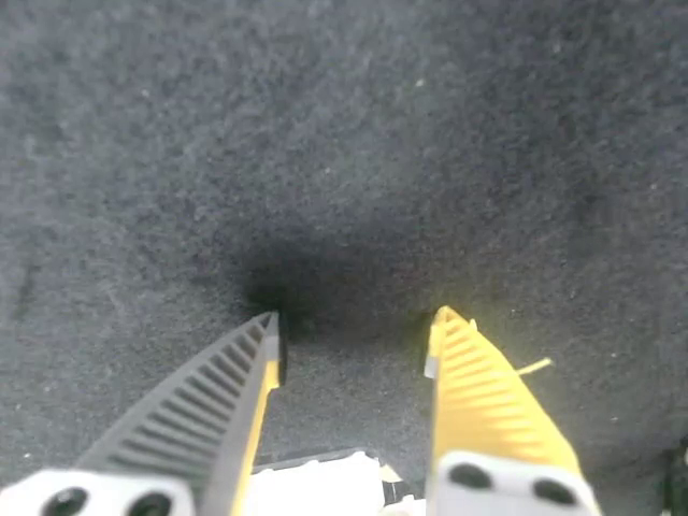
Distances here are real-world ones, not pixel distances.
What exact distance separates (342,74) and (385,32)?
11 mm

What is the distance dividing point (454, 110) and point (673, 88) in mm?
46

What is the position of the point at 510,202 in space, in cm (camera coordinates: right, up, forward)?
(4.3, 1.2, 11.9)

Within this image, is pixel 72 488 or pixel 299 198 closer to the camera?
pixel 72 488

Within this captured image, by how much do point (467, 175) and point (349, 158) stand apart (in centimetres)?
2.8

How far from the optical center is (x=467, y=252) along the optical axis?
129 mm

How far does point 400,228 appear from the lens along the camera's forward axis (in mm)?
122

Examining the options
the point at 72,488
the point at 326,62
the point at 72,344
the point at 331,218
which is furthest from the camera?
the point at 72,344

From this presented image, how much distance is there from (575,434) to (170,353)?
6.34 inches

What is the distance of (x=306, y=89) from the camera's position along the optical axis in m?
0.097

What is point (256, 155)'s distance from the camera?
0.105 m

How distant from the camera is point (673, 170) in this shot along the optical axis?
4.55 inches

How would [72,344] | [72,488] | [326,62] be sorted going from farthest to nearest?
[72,344]
[326,62]
[72,488]

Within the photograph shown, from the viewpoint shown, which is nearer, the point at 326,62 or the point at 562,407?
the point at 326,62

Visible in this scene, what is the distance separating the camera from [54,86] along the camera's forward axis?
93 millimetres

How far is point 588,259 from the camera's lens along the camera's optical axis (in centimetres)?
13.4

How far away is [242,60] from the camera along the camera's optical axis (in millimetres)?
92

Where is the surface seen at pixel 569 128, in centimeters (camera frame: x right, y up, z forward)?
(5.1, 2.7, 10.7)

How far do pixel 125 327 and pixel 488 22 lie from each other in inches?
4.65

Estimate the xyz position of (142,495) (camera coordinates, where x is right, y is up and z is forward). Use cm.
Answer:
(-2.8, -3.6, 7.3)

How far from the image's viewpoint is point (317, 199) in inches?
4.50

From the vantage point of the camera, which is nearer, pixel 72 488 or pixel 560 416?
pixel 72 488

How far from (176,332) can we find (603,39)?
0.126 metres
